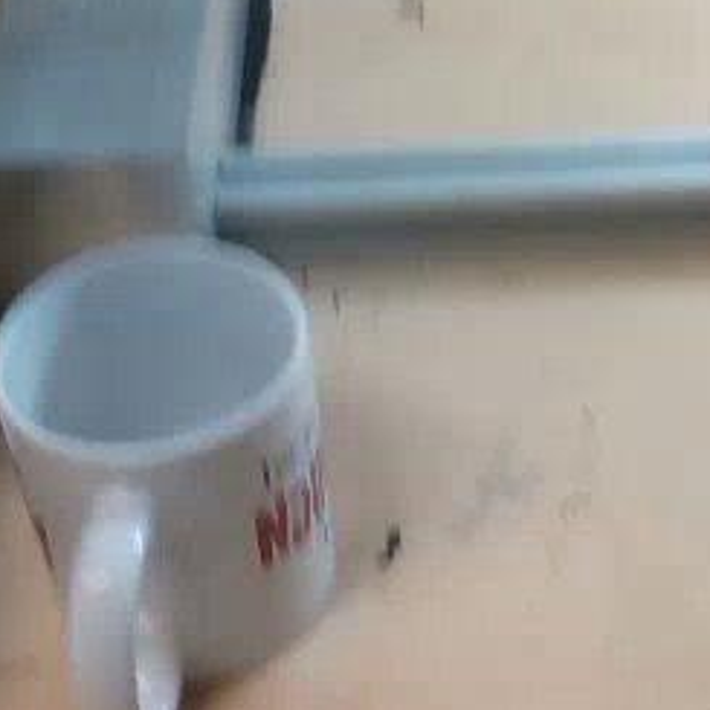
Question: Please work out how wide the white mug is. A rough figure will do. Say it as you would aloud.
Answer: Eight centimetres.

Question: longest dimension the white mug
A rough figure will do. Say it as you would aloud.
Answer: Twelve centimetres.

